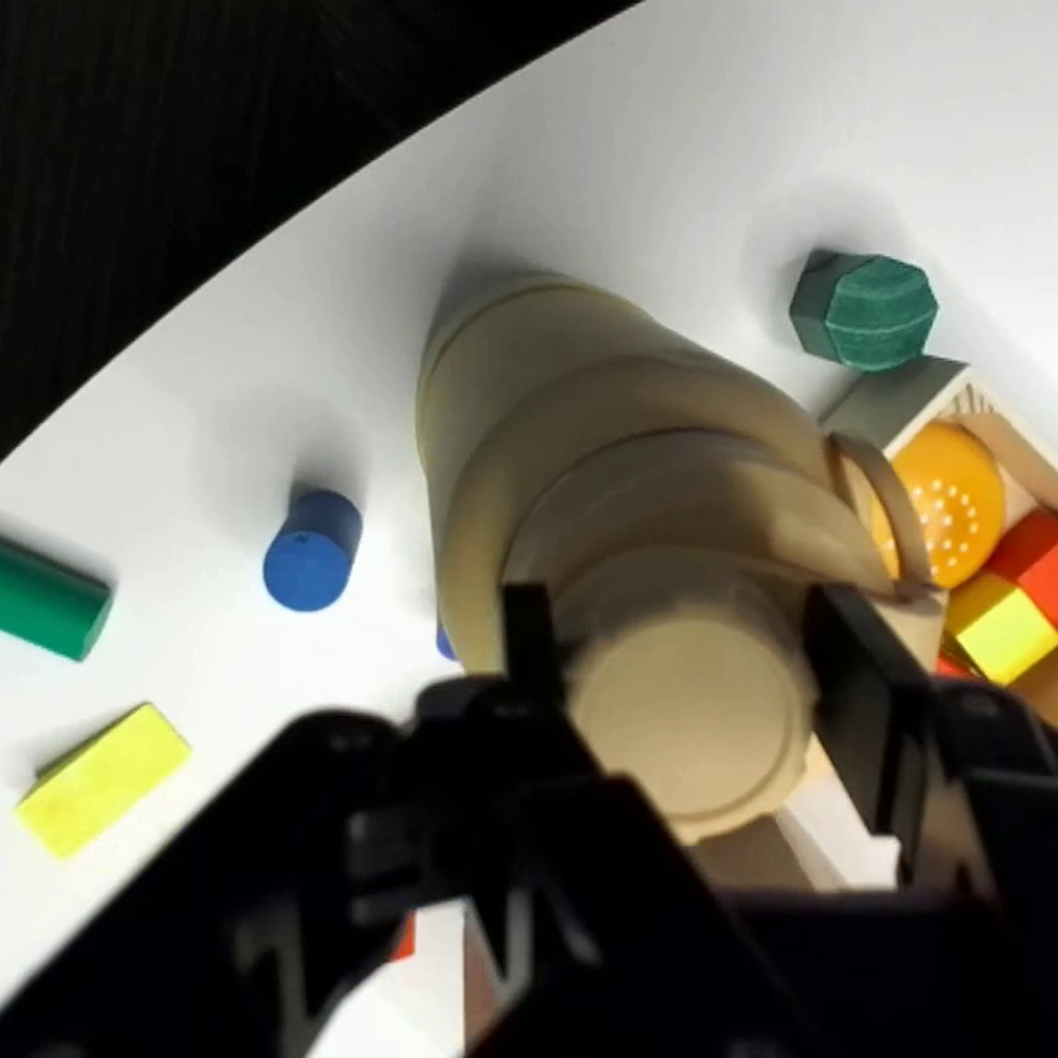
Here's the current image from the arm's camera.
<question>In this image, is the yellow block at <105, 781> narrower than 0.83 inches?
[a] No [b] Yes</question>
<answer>[a] No</answer>
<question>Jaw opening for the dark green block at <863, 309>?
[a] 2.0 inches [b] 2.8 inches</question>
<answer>[a] 2.0 inches</answer>
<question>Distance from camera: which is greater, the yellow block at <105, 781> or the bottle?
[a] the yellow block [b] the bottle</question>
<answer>[a] the yellow block</answer>
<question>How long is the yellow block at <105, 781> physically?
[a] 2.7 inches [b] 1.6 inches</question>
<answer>[a] 2.7 inches</answer>
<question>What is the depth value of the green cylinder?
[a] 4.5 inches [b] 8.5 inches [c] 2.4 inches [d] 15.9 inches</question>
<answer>[d] 15.9 inches</answer>
